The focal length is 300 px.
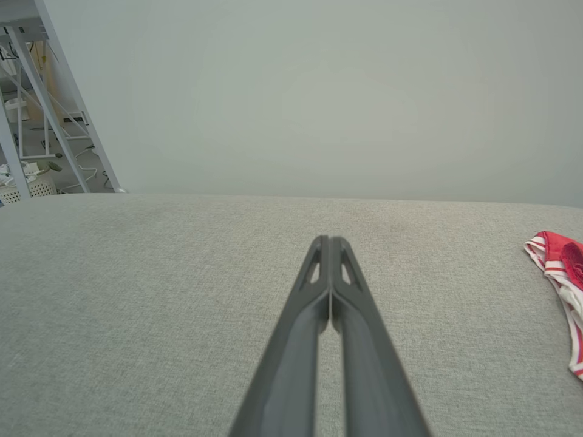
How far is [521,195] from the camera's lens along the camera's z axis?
1.869 feet

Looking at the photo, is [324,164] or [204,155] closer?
[324,164]

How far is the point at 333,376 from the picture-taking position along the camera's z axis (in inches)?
8.43

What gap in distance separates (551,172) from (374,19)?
1.458ft

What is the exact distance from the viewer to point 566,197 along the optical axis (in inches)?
21.43

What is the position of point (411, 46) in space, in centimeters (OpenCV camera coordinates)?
(20.8, -30.0, 49.8)

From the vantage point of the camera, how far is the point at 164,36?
2.040ft

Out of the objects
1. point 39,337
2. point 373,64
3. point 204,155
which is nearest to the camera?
point 39,337

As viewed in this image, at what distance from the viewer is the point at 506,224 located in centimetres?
36.0

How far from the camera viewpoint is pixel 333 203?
458 mm

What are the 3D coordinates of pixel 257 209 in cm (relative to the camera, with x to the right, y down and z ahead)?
(-4.9, -1.3, 44.9)

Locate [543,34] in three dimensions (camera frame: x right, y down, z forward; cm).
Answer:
(40.5, -29.9, 43.1)

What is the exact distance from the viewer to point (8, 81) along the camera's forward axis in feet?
6.893

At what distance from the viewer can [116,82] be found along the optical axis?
0.712 metres

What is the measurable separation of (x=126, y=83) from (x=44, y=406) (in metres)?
0.684

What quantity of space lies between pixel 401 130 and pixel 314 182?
22.2cm

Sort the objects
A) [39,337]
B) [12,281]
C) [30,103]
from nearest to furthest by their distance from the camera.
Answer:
[39,337]
[12,281]
[30,103]

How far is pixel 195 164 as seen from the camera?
2.517 ft

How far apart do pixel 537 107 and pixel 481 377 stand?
0.521 meters

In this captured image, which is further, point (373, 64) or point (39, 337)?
point (373, 64)

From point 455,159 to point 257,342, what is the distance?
0.531 meters

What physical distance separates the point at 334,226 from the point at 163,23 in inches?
21.78

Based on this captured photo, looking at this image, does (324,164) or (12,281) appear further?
(324,164)
